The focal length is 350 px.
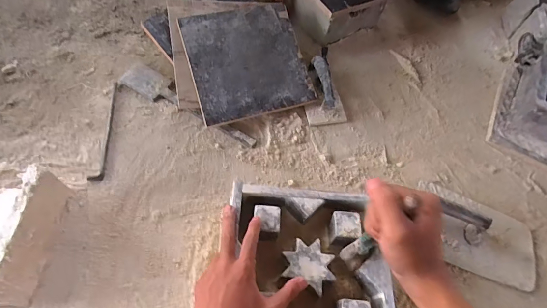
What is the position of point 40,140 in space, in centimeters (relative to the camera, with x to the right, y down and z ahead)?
(-46.2, -2.6, 68.0)

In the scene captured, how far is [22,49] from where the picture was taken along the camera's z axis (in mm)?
789

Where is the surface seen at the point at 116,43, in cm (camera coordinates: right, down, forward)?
(-37.0, -26.0, 80.7)

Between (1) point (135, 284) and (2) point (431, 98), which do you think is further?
(2) point (431, 98)

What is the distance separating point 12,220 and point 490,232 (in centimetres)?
80.4

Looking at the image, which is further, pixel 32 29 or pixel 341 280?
pixel 32 29

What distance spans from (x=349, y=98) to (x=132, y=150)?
48.5 centimetres

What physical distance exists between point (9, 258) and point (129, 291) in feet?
0.572

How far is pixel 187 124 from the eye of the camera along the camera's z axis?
72.6cm

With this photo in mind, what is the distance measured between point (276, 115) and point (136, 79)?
1.033ft

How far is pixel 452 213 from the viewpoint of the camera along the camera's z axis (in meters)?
0.614

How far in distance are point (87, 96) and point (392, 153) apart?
2.169 ft

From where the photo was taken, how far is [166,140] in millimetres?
702

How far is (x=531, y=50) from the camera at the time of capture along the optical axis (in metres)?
0.822

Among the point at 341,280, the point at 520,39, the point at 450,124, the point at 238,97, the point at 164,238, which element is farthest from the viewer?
the point at 520,39

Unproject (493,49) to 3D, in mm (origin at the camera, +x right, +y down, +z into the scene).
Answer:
(579, -276, 932)

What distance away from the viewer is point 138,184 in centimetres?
65.0

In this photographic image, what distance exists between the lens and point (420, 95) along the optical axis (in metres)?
0.833

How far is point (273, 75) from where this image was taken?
75.5cm

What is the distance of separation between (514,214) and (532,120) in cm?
19.8

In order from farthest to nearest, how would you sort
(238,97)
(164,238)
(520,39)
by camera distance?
(520,39) → (238,97) → (164,238)

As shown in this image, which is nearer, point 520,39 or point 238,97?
point 238,97

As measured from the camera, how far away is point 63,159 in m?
0.663
